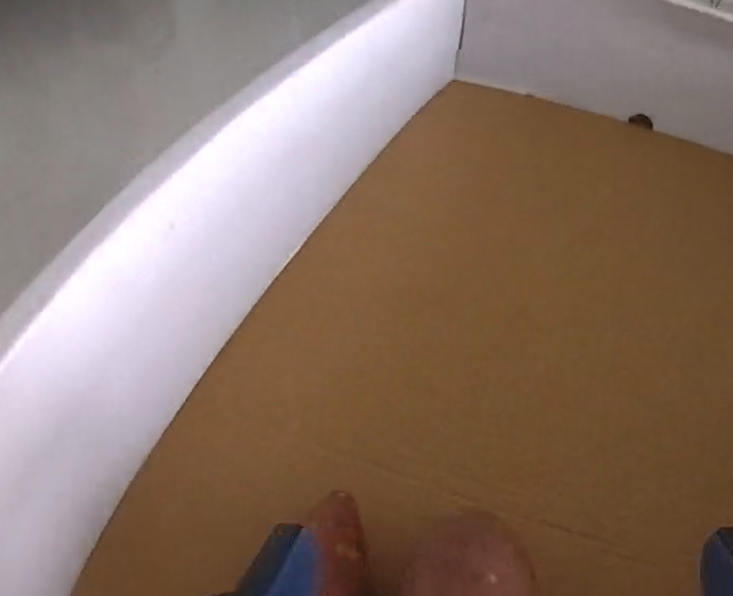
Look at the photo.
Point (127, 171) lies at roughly 1.434 metres from the camera.
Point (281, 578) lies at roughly 0.096 metres from the camera.
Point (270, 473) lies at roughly 0.229 metres from the camera.
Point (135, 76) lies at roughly 1.787 metres from the camera.
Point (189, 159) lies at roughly 0.211 metres from the camera.
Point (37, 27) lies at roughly 2.263 metres from the camera.
